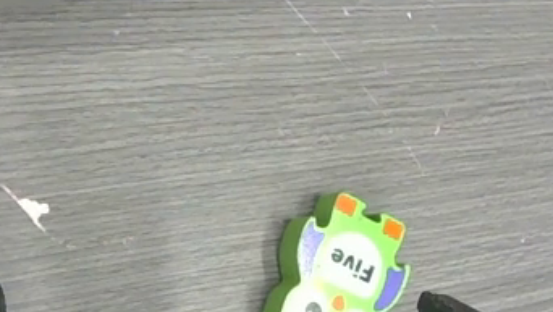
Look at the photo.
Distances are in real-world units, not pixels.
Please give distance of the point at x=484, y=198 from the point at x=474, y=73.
around 6.1 centimetres
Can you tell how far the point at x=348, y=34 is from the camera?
around 33.0 centimetres
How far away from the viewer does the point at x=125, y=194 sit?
around 27.6 centimetres
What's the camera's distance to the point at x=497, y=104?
around 36.1 centimetres
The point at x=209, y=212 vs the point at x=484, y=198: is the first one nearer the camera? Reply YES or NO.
YES
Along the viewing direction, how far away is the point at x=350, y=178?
around 32.0 centimetres
